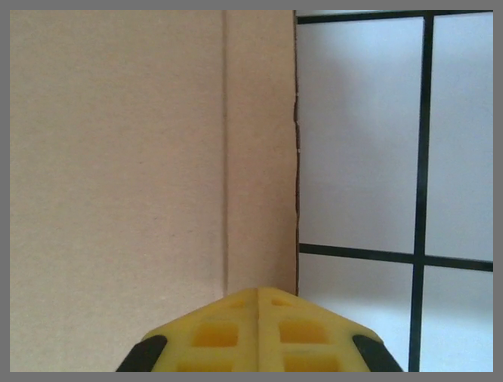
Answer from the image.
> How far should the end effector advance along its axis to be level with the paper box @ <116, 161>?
About 68 mm.
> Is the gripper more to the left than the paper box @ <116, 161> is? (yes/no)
No
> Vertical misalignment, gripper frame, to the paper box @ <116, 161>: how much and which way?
Approximately 22 mm up.
